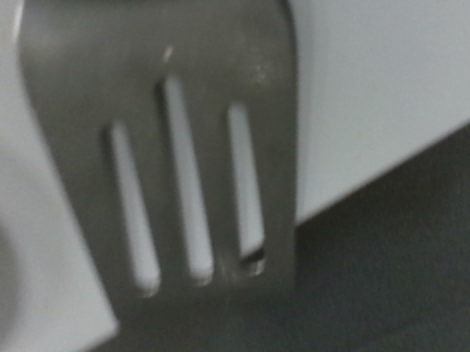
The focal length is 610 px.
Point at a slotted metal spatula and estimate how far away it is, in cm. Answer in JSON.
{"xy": [135, 25], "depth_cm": 7.9}
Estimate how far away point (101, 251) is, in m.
0.12
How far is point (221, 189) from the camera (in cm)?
11.5
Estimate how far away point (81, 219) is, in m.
0.11
